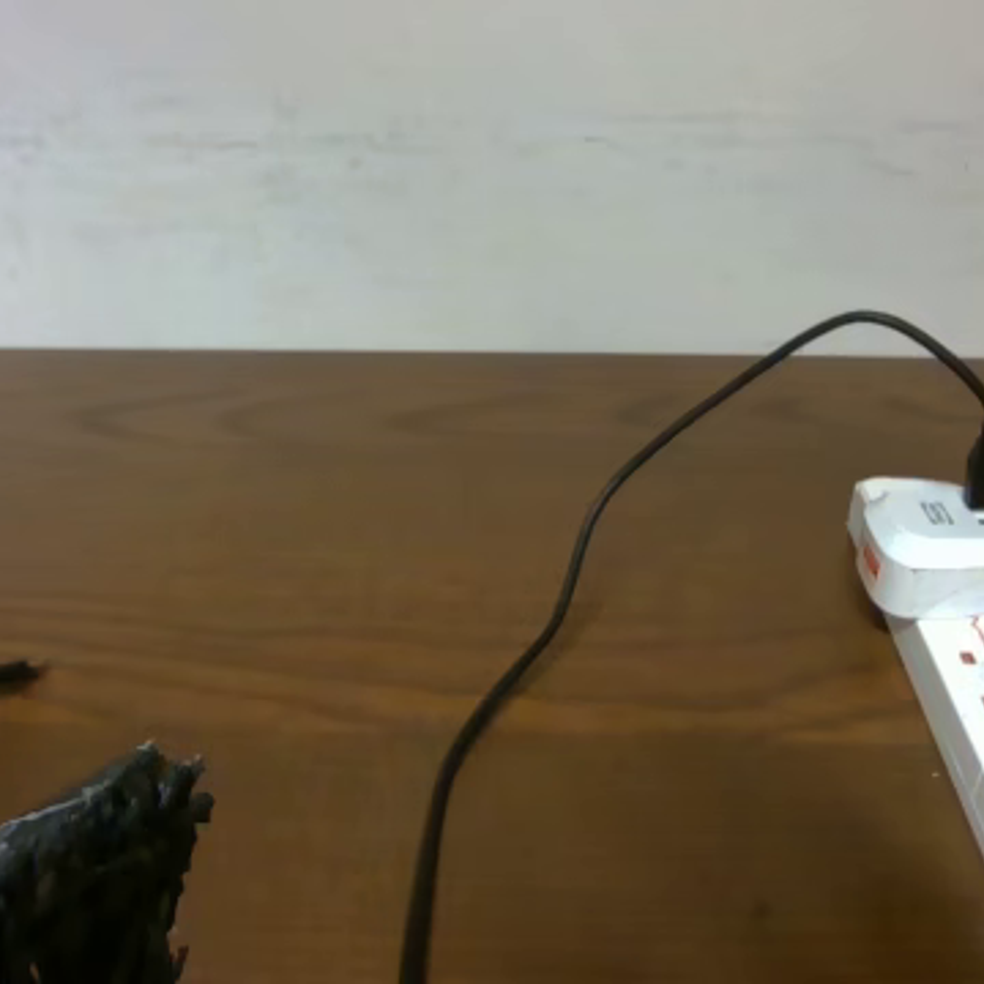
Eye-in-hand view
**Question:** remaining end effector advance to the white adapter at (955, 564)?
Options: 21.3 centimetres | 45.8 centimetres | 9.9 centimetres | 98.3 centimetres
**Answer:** 21.3 centimetres

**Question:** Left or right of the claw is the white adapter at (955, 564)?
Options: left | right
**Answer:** right

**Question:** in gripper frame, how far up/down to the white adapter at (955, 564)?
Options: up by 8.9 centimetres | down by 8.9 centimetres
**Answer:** down by 8.9 centimetres

